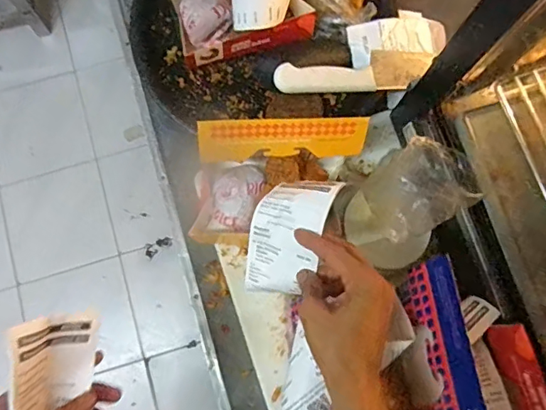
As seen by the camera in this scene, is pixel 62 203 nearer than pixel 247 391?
No

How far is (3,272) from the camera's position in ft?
4.407

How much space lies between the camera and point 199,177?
2.091ft

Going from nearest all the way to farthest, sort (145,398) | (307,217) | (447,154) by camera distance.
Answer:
(307,217) → (447,154) → (145,398)

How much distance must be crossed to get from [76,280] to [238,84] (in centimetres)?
94.4

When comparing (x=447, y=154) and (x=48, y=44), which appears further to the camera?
(x=48, y=44)

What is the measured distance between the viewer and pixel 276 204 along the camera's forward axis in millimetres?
492

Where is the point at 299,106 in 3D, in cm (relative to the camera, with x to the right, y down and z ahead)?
(3.3, -12.7, 63.8)

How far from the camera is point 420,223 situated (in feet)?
1.660

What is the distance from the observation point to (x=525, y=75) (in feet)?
1.733

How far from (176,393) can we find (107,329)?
252 millimetres

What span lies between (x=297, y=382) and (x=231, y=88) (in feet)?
1.225

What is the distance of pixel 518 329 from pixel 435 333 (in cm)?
9.3

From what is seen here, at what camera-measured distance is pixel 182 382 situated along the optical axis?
1.332 m

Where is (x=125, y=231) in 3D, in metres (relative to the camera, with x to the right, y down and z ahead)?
(-0.421, 0.074, 1.388)

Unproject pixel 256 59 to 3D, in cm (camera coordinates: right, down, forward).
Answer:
(-2.3, -19.2, 64.8)

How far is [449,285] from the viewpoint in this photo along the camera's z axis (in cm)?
46.8

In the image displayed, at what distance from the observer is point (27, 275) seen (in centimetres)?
133.0

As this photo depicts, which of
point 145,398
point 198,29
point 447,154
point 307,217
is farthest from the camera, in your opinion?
point 145,398

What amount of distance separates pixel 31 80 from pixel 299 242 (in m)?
1.307

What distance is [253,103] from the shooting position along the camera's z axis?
644mm

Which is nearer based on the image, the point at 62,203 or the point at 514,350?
the point at 514,350

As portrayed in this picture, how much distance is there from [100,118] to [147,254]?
1.406ft
